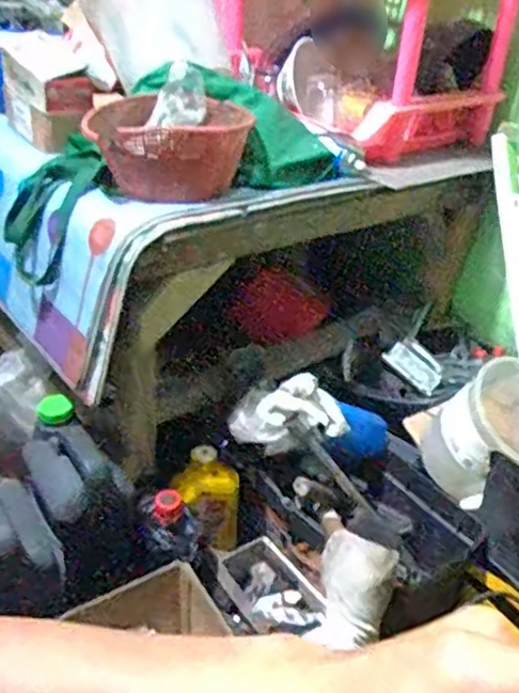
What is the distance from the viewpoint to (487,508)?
928mm

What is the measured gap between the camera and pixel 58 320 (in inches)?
35.35

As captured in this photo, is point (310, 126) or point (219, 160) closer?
point (219, 160)

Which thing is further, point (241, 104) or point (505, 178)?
point (505, 178)

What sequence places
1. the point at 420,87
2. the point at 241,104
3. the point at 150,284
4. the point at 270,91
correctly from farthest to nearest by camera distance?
the point at 270,91, the point at 420,87, the point at 241,104, the point at 150,284

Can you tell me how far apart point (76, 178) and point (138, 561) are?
518mm

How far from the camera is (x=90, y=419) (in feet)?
2.951

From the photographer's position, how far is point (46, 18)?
4.240 feet

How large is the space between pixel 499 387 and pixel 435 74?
52.2cm

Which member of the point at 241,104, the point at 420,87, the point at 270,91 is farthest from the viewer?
the point at 270,91

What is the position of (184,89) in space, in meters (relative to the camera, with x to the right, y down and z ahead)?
(-0.095, -0.327, 0.842)

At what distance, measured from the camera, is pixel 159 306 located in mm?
849

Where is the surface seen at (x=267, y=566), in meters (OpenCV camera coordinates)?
(0.013, 0.354, 1.090)

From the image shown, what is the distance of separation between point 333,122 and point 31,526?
0.724m

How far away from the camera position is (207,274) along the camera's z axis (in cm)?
88.4

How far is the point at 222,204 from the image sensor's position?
0.842 m

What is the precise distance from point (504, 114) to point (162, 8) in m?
0.578

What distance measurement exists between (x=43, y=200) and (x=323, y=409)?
46.9cm

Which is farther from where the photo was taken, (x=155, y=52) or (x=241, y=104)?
(x=155, y=52)

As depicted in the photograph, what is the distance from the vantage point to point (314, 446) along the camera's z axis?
935 mm

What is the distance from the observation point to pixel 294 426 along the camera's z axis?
0.942 m

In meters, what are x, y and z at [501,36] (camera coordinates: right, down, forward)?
(0.379, -0.485, 1.018)

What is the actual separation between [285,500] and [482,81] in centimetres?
72.7
